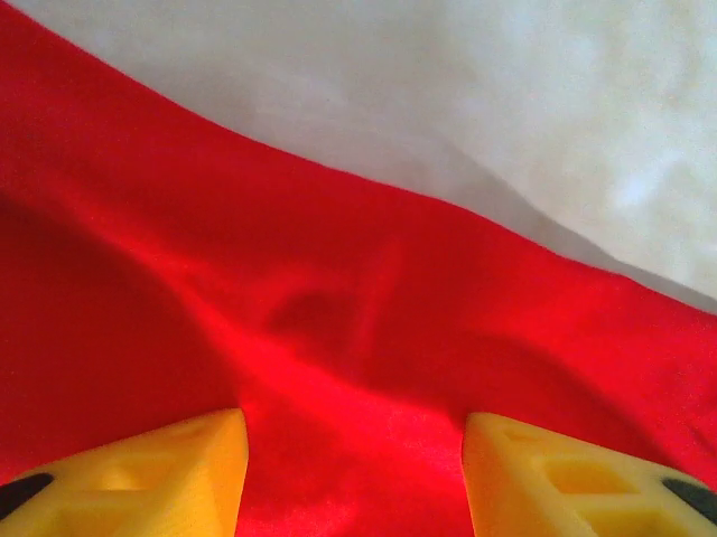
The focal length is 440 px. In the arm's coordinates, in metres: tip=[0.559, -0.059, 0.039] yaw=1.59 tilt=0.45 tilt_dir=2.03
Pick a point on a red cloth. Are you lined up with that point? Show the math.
Red cloth: at (337, 303)
Spot straight below the gripper: (335, 406)
Offset right in the picture ≈ 0.001 m
Offset up in the picture ≈ 0.025 m
Picture right, in the arm's axes = (cos(yaw), sin(yaw)) = (cos(1.59), sin(1.59)) = (-0.019, 1.000)
Picture up, in the arm's axes = (-sin(yaw), cos(yaw)) = (-1.000, -0.019)
Move = offset right * picture right + offset up * picture up = 0.001 * (-0.019, 1.000) + 0.025 * (-1.000, -0.019) = (-0.025, 0.001) m
Goal = tip + move = (0.559, -0.059) + (-0.025, 0.001) = (0.534, -0.058) m
Length of the move = sqrt((-0.025)^2 + 0.001^2) = 0.025 m
Lined up (within 0.02 m)? 0.025 >= 0.02, so no
